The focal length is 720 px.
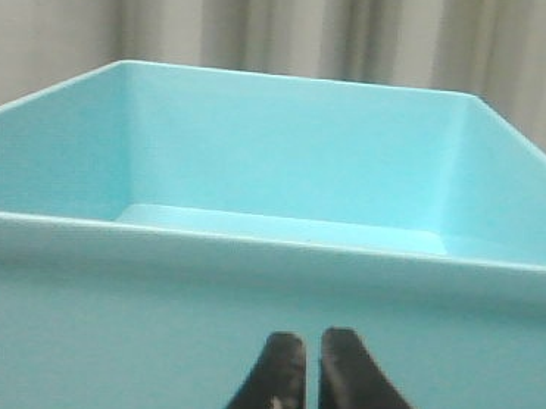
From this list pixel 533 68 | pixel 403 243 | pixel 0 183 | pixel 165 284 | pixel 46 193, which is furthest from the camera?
pixel 533 68

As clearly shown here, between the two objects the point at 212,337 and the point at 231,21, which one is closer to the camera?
the point at 212,337

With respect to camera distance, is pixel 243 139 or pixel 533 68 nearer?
pixel 243 139

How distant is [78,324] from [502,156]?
0.25 m

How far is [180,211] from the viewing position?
0.51m

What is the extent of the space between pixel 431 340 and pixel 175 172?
1.106 ft

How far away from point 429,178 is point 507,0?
239mm

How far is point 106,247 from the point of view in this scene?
19.9 cm

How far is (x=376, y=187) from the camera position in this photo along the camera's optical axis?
0.51 metres

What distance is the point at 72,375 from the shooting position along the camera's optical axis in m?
0.22

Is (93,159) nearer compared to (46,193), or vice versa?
(46,193)

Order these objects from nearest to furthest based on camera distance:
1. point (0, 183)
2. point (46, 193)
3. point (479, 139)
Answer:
1. point (0, 183)
2. point (46, 193)
3. point (479, 139)

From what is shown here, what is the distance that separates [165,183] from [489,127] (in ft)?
0.74

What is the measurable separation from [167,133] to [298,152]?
9.1cm

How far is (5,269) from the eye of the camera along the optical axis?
8.05 inches

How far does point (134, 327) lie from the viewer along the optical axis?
8.19 inches

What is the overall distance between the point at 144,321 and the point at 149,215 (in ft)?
0.97

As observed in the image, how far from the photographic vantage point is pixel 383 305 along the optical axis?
199mm

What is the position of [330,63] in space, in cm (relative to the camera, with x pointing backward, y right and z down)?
(-64.4, 5.1, -12.5)

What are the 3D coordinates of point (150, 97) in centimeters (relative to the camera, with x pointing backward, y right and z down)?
(-50.0, -8.3, -7.2)

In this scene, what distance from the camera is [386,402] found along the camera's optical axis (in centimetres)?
8.5

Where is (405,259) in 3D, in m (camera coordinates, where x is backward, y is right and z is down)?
(-0.192, 0.035, 0.015)

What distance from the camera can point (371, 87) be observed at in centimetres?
48.7
